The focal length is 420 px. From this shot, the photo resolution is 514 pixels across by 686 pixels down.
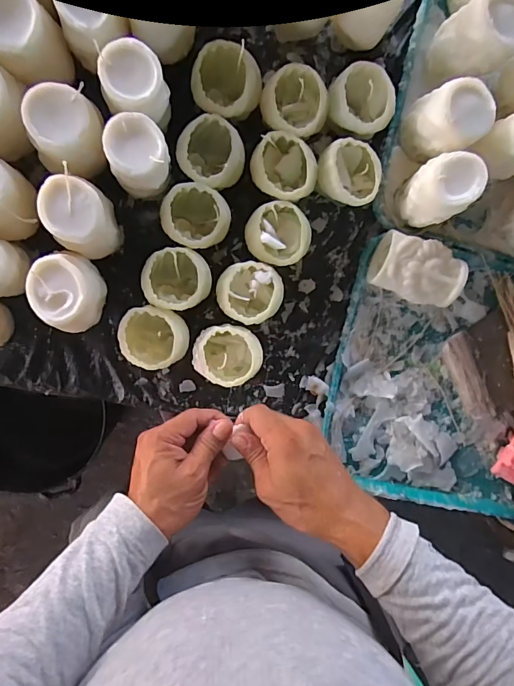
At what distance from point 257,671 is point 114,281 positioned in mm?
421

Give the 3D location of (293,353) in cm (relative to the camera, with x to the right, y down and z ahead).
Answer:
(4.8, 1.4, 56.0)

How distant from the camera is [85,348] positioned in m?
0.52

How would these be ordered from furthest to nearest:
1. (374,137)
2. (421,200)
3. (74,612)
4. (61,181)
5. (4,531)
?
(4,531) > (374,137) > (421,200) > (61,181) > (74,612)

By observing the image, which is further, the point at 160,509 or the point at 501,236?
the point at 501,236

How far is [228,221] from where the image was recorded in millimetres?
484

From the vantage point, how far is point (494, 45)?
1.474 feet

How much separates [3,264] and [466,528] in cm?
164.4

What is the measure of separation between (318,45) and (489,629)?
0.63 metres

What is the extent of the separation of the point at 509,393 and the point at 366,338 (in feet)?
0.70

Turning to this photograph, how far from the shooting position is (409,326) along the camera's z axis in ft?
1.89

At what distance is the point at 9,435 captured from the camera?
0.85 metres

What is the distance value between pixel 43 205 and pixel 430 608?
1.589 ft

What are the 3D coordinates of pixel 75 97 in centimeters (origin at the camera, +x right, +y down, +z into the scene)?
(-17.3, -23.4, 40.4)

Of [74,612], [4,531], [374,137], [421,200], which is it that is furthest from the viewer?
[4,531]

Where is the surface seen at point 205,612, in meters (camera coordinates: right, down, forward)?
(-0.036, 0.186, 0.292)

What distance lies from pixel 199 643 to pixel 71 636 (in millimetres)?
112

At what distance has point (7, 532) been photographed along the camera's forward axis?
1.15 m

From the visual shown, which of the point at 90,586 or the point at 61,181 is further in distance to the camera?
the point at 61,181

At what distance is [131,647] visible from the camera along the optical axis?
282mm

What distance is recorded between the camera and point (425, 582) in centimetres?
33.2

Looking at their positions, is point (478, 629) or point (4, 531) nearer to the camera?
point (478, 629)

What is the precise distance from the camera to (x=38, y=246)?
1.673 ft
